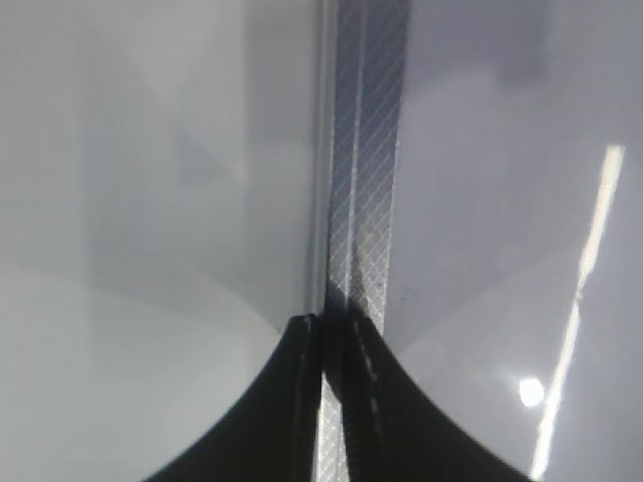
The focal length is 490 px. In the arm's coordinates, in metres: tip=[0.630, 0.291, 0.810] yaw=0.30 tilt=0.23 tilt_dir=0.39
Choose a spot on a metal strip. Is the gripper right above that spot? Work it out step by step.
Metal strip: pixel (367, 151)
Spot straight below the gripper: (315, 327)
Offset right in the image ~ 0.012 m
Offset up in the image ~ 0.050 m
Image right, in the arm's axes = (cos(yaw), sin(yaw)) = (cos(0.30), sin(0.30)) = (0.955, 0.296)
Image up, in the arm's axes = (-sin(yaw), cos(yaw)) = (-0.296, 0.955)
Move = offset right * image right + offset up * image up = 0.012 * (0.955, 0.296) + 0.050 * (-0.296, 0.955) = (-0.003, 0.051) m
Target = tip + move = (0.630, 0.291) + (-0.003, 0.051) = (0.627, 0.342) m
Distance to move = sqrt((-0.003)**2 + 0.051**2) = 0.051 m
Lined up (within 0.02 m)? 0.051 >= 0.02, so no
